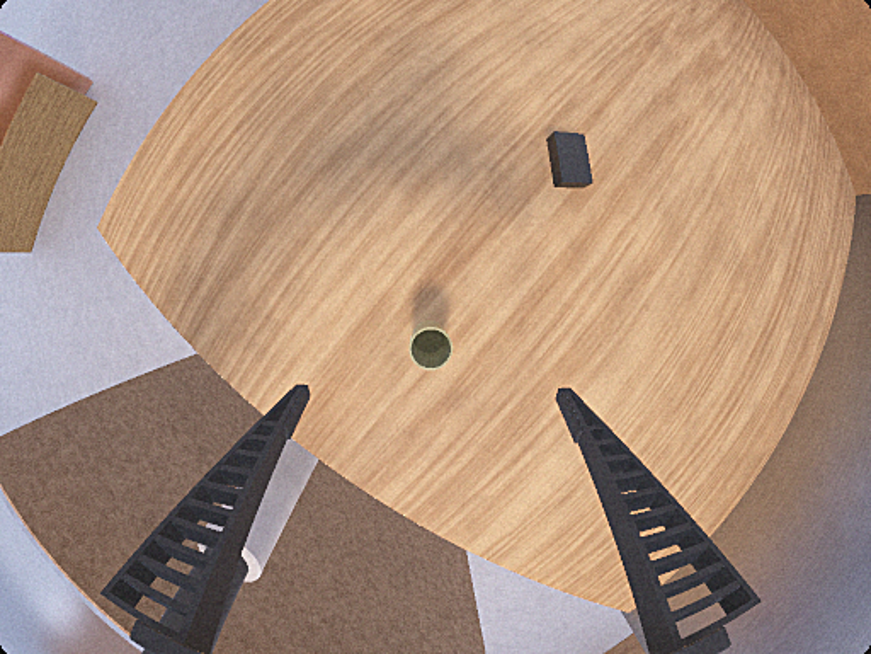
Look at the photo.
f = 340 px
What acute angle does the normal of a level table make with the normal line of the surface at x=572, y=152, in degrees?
~0 degrees
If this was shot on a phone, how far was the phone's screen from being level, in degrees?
~8 degrees
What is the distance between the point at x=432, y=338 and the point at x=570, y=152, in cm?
~19.8cm
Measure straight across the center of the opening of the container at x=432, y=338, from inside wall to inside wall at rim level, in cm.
~2.7cm
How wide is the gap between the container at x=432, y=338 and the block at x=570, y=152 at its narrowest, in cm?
~15.6cm
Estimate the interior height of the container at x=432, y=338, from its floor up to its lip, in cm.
~4.4cm
